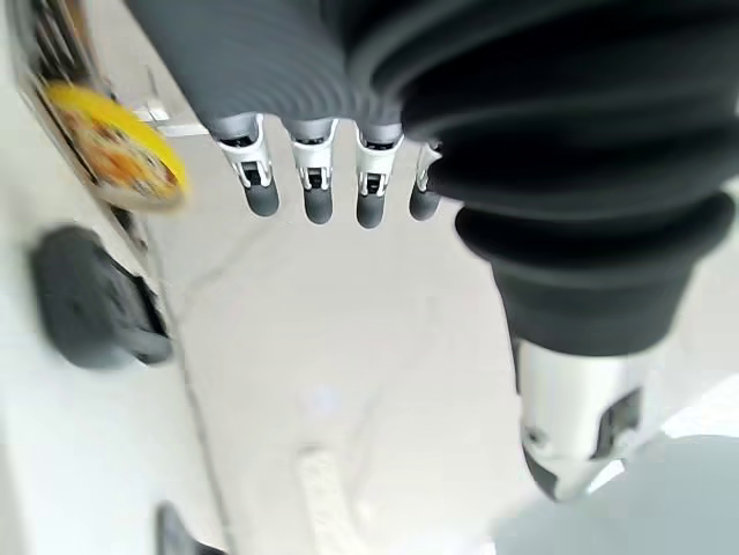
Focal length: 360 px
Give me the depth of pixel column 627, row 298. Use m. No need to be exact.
0.10m
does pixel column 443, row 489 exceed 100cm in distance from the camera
No
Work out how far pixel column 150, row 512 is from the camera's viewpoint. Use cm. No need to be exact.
33cm
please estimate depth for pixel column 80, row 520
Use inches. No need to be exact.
8in
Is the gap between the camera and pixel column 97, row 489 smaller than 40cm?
Yes
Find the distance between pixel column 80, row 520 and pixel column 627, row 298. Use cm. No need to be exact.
30cm
